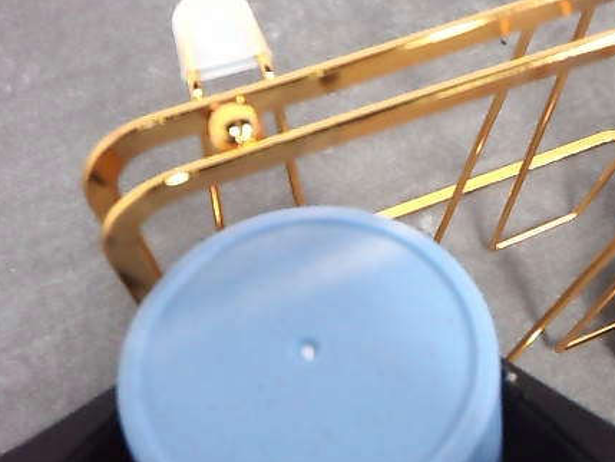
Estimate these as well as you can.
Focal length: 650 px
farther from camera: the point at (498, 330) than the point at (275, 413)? Yes
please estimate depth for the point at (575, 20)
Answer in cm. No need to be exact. 36 centimetres
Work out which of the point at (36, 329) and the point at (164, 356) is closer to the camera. The point at (164, 356)
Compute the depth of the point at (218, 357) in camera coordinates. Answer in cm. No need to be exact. 9 centimetres
